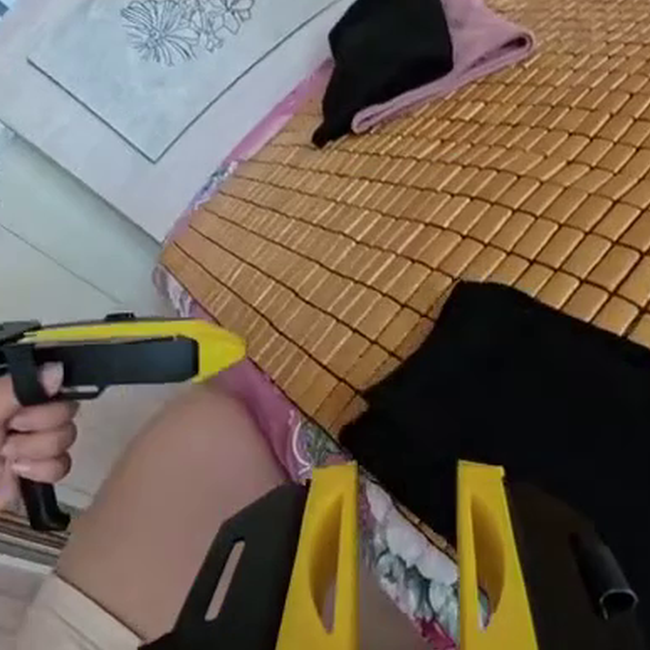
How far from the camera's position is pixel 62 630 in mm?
224

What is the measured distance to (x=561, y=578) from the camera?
0.219ft

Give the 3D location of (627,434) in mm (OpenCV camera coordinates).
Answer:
(153, 48, 202)

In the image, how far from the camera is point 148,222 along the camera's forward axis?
0.86 meters

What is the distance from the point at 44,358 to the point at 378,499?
8.32 inches

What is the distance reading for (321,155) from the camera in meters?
0.64

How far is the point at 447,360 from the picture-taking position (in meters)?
0.29

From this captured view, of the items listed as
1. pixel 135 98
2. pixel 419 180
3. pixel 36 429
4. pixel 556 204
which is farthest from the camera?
pixel 135 98

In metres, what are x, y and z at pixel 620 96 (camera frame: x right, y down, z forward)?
(0.258, -0.235, 0.374)

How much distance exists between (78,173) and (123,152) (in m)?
0.09

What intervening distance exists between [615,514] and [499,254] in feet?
0.68

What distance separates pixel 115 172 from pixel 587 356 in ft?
2.72

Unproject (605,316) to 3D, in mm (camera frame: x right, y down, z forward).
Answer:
(165, -13, 252)

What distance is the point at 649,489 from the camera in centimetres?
17.9

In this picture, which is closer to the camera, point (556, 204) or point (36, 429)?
point (36, 429)

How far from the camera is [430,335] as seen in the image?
0.31 metres

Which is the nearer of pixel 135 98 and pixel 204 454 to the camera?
pixel 204 454

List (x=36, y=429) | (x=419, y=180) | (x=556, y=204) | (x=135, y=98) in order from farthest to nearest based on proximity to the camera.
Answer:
(x=135, y=98)
(x=419, y=180)
(x=556, y=204)
(x=36, y=429)

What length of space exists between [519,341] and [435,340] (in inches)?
2.25

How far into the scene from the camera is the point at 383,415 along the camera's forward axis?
0.30 m

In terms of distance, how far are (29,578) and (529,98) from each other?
156.5 centimetres

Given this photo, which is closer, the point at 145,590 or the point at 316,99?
the point at 145,590

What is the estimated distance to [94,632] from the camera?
22.3 centimetres
